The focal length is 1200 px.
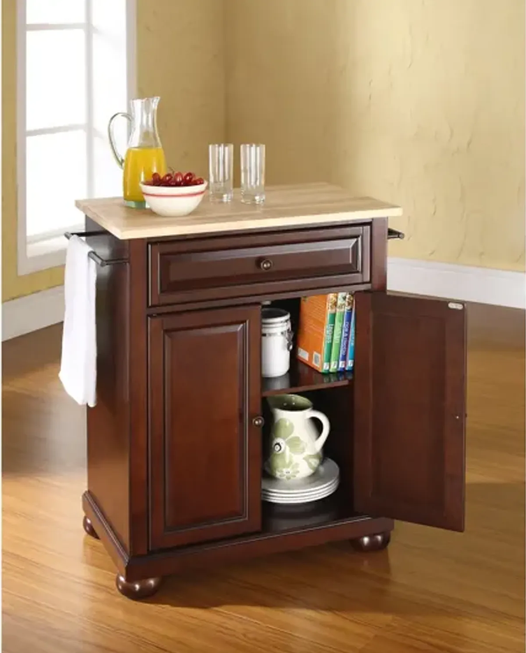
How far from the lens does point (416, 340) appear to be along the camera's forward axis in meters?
2.61

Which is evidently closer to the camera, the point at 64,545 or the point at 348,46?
the point at 64,545

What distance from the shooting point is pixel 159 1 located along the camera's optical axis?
511 cm

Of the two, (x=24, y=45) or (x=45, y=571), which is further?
(x=24, y=45)

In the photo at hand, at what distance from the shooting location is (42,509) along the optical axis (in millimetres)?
3074

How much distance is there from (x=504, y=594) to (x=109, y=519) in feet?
2.96

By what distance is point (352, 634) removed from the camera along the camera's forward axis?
246cm

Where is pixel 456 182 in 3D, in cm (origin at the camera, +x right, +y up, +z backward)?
(82, 61, -510)

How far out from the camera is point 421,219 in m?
5.22

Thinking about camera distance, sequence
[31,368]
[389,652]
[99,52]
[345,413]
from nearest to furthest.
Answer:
[389,652] < [345,413] < [31,368] < [99,52]

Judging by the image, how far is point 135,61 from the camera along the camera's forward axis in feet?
16.5

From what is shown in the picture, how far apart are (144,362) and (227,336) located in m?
0.19

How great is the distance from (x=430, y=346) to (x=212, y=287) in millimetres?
495

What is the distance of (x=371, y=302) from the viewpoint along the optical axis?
105 inches

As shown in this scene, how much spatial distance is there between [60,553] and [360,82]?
3.03m

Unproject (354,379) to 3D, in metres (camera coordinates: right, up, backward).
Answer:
(0.21, -0.12, -2.74)

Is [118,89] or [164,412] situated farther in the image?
[118,89]

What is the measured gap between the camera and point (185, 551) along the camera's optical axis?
263 cm

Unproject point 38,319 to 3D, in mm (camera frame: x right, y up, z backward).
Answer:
(-898, 27, -4793)

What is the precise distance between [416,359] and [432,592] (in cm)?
52

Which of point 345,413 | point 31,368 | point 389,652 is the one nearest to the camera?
point 389,652

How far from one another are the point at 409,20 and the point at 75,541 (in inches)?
119

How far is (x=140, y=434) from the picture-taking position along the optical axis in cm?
252
